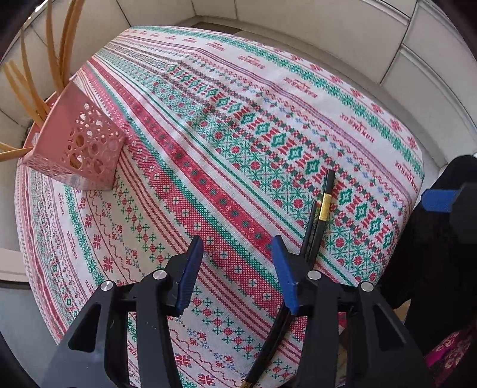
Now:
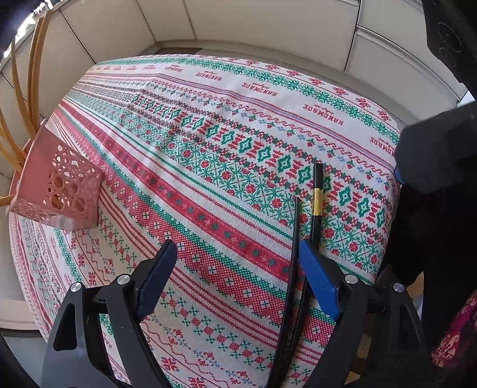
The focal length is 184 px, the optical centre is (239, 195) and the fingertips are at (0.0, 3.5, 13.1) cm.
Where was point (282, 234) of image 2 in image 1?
[296, 234]
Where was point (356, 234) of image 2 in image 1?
[363, 250]
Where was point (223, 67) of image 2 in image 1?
[267, 56]
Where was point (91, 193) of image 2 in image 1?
[111, 156]
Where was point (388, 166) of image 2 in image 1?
[405, 193]
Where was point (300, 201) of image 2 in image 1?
[318, 206]
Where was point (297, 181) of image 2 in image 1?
[321, 187]
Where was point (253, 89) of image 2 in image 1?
[294, 86]
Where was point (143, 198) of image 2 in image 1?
[166, 171]
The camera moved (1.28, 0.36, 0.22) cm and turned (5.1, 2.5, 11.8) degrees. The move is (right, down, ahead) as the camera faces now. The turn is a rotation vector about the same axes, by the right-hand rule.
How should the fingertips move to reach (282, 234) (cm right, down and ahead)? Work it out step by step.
Same point in image 1: (296, 234)
Lens distortion: too large to triangulate
Depth by eye ≈ 12.3 cm
Right of the camera ≈ 3.0 cm
Down from the camera ≈ 2.7 cm
Offset = (right, down, depth) - fingertips = (3.0, 2.7, 12.3) - (0.0, 3.5, 13.1) = (3.0, -0.8, -0.8) cm
Is that point where the fingertips would close? maybe
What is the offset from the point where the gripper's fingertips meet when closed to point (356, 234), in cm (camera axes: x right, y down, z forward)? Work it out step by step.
Same point in image 1: (363, 250)
Lens distortion: too large to triangulate
Depth by eye ≈ 11.3 cm
Right of the camera ≈ 8.6 cm
Down from the camera ≈ 2.9 cm
Offset = (right, down, depth) - fingertips = (8.6, 2.9, 11.3) - (0.0, 3.5, 13.1) = (8.6, -0.6, -1.8) cm
Is that point where the fingertips would close? no
